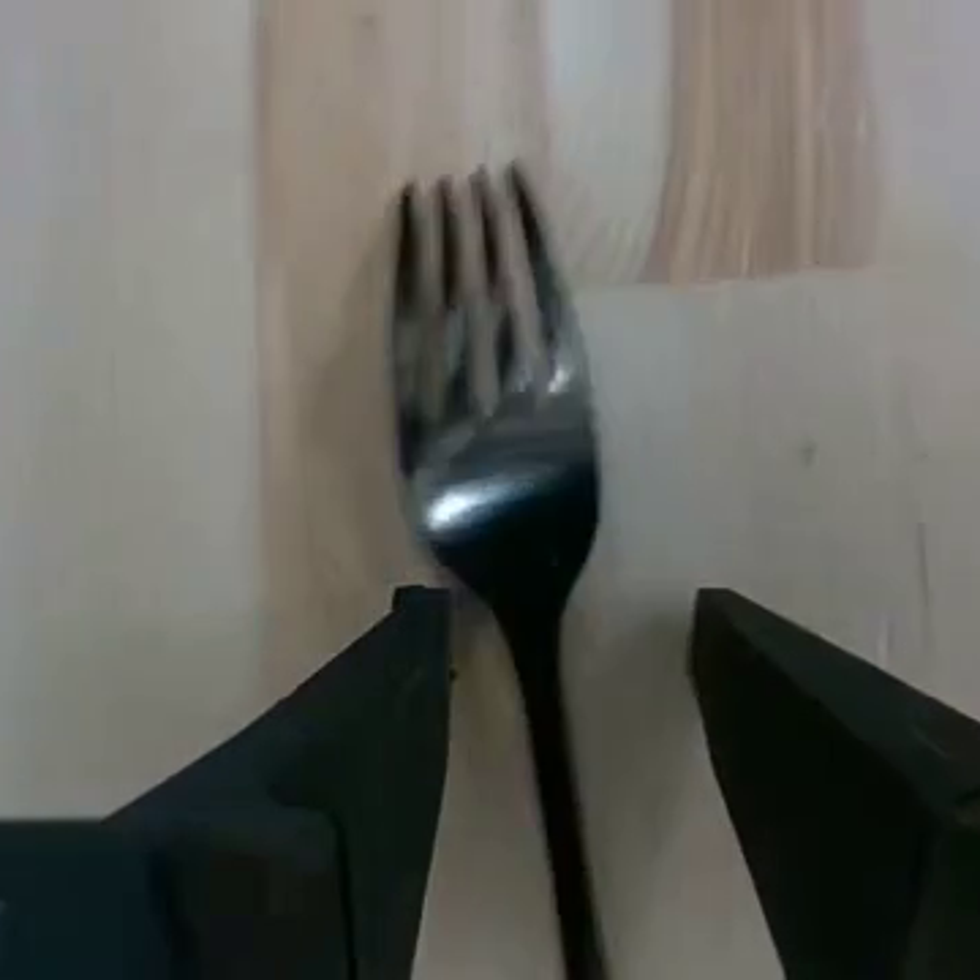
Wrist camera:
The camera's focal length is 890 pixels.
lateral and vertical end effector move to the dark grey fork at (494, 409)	Left: 12 millimeters, then up: 26 millimeters.
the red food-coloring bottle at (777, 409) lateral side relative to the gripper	Not in this picture.
